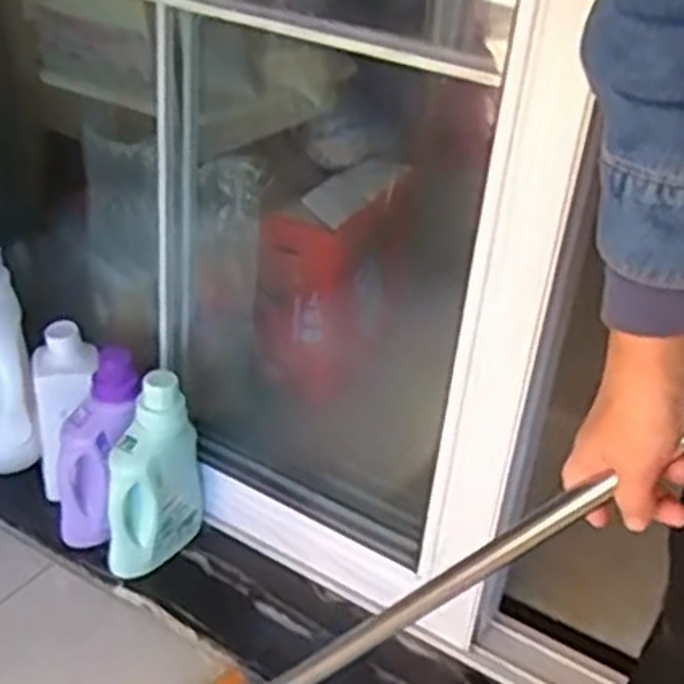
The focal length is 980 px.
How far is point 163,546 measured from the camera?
1130 millimetres

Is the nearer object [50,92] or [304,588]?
[304,588]

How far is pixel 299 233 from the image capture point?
4.393ft

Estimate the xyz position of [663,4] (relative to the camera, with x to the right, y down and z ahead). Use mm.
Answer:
(142, -149, 441)

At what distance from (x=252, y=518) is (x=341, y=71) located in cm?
70.0

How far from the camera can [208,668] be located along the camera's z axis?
1.04m

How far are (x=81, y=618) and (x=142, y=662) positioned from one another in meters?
0.09

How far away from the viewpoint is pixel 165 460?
1.08 meters

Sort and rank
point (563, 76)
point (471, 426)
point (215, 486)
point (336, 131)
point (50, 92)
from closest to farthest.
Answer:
1. point (563, 76)
2. point (471, 426)
3. point (215, 486)
4. point (50, 92)
5. point (336, 131)

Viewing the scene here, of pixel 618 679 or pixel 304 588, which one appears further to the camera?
pixel 304 588

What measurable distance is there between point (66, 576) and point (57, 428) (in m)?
0.17

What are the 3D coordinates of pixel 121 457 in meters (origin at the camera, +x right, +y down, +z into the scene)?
(-0.241, 0.126, 1.060)

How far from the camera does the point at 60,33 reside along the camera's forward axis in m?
1.32

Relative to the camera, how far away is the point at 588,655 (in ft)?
3.44

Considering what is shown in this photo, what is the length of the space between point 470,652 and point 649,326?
0.66 m

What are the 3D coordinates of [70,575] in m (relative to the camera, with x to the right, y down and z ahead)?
(-0.318, 0.273, 1.127)

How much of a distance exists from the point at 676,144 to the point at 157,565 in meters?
0.84

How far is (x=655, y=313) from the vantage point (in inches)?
20.02

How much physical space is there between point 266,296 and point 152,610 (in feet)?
1.54

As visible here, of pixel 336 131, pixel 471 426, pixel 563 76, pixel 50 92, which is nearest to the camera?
pixel 563 76

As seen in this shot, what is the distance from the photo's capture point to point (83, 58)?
4.352 feet

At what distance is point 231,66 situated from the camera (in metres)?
1.31
